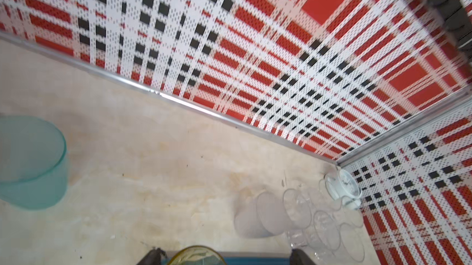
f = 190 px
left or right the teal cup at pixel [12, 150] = Left
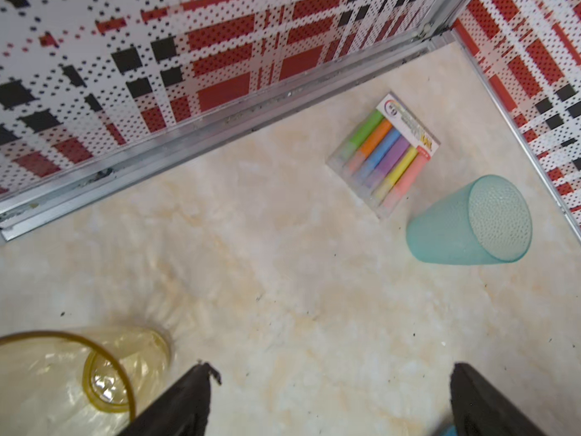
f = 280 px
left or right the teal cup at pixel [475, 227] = Right
